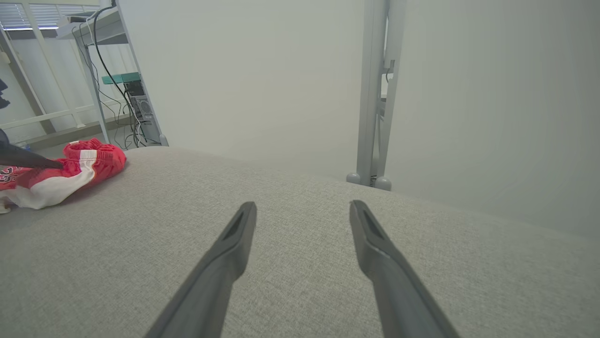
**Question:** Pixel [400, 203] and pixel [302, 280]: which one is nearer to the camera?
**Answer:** pixel [302, 280]

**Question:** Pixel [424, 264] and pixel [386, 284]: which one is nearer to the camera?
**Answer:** pixel [386, 284]

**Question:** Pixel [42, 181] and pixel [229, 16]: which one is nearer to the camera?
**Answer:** pixel [42, 181]

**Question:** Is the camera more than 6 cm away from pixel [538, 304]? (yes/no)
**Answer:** yes

